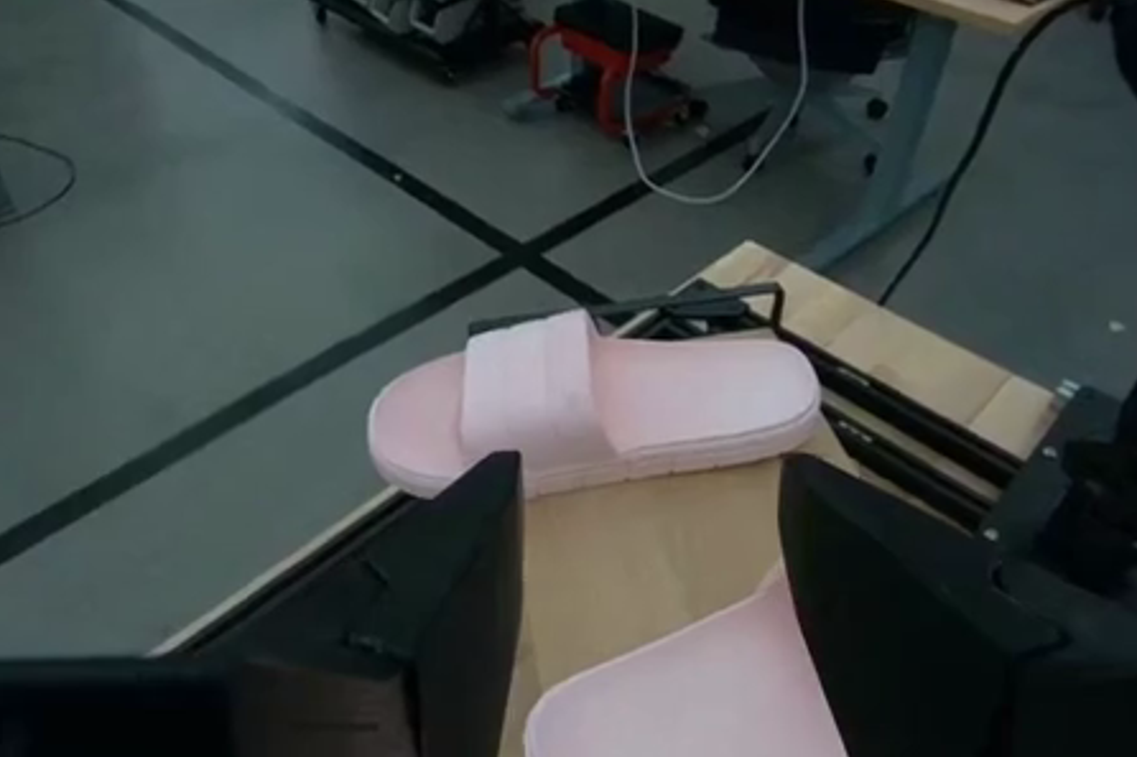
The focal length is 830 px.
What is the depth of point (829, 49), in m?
2.265
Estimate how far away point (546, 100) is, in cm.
292.7
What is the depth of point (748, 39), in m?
2.410
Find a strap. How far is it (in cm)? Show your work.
Position in the image: (531, 414)
Edge pixels: (462, 403), (593, 385)
Size in pixels = √((593 − 462)² + (403 − 385)²) = 132 px
Physical size ≈ 6.8 cm
Depth = focal length × physical size ÷ size in pixels = 830 × 6.8 ÷ 132 = 42.8 cm
